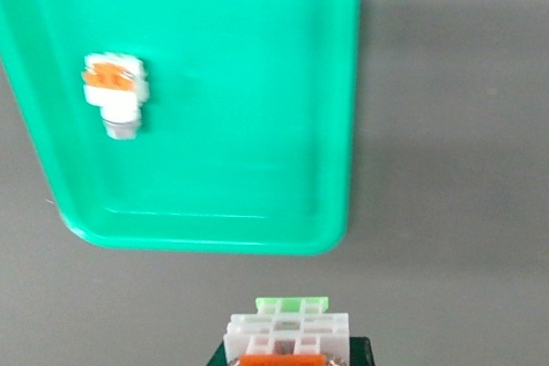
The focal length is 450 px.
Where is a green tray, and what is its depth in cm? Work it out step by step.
Pixel: (239, 20)
Endpoints: (15, 92), (353, 92)
Span in pixels = 353 − 15 = 338 px
True span ≈ 26.4 cm
Depth = focal length × true span / span in pixels = 450 × 26.4 / 338 = 35.1 cm
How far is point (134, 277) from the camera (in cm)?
49.9
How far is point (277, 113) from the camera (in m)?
0.382
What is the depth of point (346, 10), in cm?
30.6
